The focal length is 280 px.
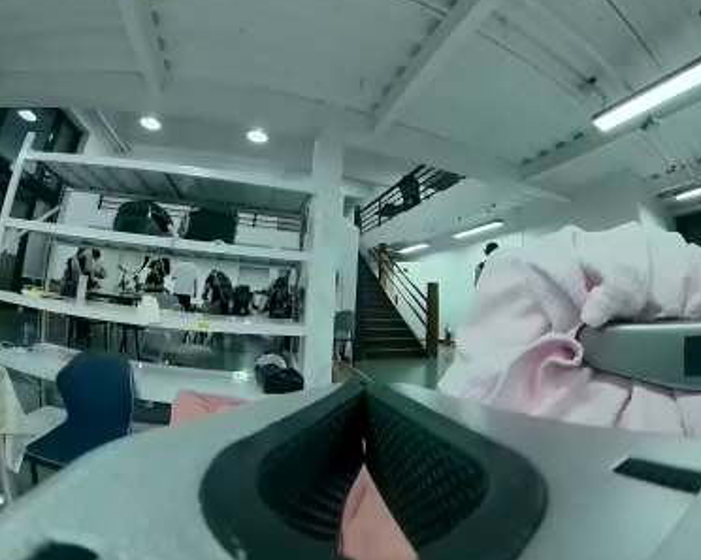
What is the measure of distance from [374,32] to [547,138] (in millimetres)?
2130

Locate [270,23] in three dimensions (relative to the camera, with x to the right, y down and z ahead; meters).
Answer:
(-0.541, -1.643, 1.373)

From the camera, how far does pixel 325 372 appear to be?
197.4 cm

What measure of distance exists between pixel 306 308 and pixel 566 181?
3.808 meters

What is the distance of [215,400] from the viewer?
85.9 cm

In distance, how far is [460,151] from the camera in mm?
2690

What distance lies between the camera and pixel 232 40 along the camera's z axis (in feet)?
4.910

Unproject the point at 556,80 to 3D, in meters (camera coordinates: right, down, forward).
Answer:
(1.607, -1.502, 1.561)

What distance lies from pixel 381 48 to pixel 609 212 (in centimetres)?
351.1

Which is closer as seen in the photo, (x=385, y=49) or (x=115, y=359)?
(x=115, y=359)

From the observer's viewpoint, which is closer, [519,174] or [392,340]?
[519,174]

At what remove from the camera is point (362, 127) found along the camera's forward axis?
2321 millimetres

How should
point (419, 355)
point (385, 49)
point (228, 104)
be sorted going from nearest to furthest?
1. point (385, 49)
2. point (228, 104)
3. point (419, 355)

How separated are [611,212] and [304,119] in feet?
12.802

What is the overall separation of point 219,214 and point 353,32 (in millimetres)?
1456

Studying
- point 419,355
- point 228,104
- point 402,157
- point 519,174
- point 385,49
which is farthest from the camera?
point 419,355

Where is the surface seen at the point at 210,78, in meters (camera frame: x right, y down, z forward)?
(-1.189, -1.636, 1.867)

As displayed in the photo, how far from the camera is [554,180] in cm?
316.2

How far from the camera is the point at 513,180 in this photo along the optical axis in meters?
2.951

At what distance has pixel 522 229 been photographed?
13.510 feet

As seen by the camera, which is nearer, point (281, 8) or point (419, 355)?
point (281, 8)

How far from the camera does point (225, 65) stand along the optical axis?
68.31 inches

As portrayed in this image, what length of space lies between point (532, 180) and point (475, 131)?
117.4 cm
